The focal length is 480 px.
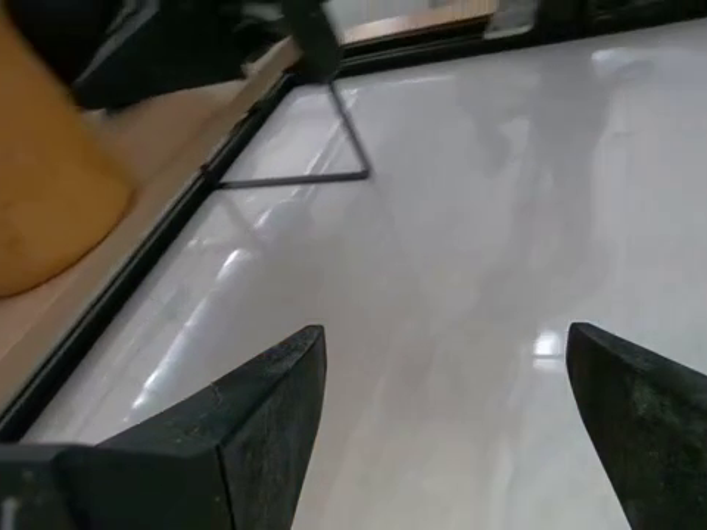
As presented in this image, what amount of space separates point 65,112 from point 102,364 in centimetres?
26.3

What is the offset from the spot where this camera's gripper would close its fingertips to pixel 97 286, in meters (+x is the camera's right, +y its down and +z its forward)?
(-0.143, -0.010, 0.133)

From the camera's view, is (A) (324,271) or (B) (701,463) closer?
(B) (701,463)

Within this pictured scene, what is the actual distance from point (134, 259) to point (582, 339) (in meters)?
0.487

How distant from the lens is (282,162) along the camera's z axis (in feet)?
1.840

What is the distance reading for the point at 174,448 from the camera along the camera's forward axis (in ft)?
0.194

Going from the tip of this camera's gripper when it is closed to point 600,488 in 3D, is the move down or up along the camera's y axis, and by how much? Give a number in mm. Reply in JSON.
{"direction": "down", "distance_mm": 88}

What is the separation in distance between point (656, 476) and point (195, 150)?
27.8 centimetres

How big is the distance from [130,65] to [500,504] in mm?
281

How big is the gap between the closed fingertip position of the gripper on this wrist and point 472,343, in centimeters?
20.1

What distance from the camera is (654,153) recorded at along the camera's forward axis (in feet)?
1.146

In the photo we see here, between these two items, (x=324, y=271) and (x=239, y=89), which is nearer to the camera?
(x=239, y=89)

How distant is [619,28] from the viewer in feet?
1.599

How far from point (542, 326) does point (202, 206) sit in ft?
1.340

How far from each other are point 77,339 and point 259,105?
1.210ft

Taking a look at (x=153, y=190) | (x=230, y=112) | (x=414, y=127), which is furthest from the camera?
(x=414, y=127)

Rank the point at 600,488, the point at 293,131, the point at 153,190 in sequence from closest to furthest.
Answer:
1. the point at 600,488
2. the point at 153,190
3. the point at 293,131

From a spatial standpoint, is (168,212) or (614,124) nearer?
(614,124)

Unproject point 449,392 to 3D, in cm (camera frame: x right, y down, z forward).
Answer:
(5.9, 7.7, 28.3)

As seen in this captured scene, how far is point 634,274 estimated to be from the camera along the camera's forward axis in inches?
11.26

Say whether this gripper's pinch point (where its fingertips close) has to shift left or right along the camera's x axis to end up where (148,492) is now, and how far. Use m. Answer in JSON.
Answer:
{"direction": "left", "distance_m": 0.041}

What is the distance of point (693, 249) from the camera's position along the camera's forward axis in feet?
0.923

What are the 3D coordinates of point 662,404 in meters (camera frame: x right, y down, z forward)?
(0.047, 0.021, 0.068)

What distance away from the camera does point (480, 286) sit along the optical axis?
328 millimetres

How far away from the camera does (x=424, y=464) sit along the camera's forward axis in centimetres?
26.0

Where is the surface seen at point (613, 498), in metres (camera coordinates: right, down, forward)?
(0.123, 0.111, 0.212)

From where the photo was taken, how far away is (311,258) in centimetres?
42.1
